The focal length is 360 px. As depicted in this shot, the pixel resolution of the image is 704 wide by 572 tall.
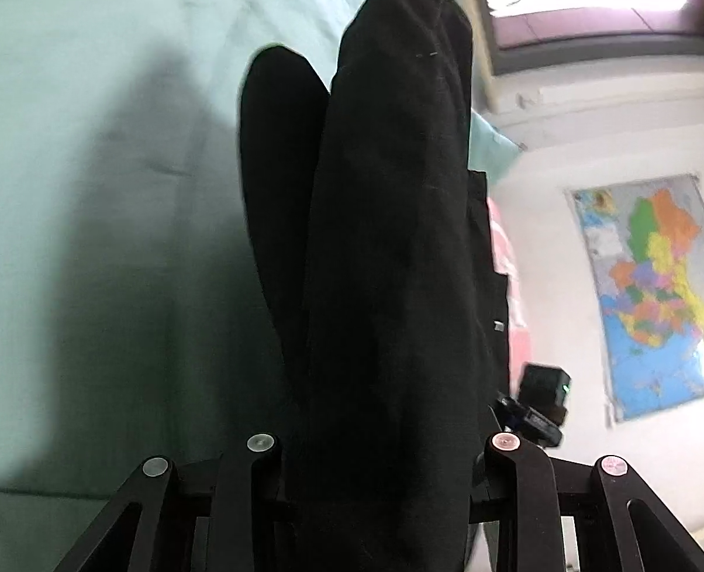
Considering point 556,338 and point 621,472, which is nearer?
point 621,472

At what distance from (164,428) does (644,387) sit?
1.346m

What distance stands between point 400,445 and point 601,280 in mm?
1308

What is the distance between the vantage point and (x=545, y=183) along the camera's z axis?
1.220 metres

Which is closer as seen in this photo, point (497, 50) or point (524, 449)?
point (524, 449)

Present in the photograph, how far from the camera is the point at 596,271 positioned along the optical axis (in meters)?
1.066

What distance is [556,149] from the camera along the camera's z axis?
1101 mm

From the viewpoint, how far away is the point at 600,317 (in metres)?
1.028

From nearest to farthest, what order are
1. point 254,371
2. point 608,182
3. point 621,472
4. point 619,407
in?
point 621,472, point 254,371, point 619,407, point 608,182

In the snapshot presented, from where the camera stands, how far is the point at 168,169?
133 mm

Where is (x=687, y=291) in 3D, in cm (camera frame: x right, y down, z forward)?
(119.8, 3.1, 87.9)

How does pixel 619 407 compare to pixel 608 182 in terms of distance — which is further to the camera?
pixel 608 182

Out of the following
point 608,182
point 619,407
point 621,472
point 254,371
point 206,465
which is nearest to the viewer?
point 621,472

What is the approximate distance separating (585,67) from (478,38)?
1.703 feet

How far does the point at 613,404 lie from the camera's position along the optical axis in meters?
0.937

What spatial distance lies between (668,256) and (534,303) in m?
0.578

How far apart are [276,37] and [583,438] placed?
4.346 feet

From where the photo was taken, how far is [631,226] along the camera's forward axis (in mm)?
1031

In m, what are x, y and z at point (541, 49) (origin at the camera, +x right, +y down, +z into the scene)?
(0.654, -0.849, 0.953)

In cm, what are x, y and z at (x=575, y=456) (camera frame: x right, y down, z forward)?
(74.4, 59.5, 96.0)

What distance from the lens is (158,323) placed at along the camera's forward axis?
0.115 metres

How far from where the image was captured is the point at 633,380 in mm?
921

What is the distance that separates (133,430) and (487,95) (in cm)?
130.2
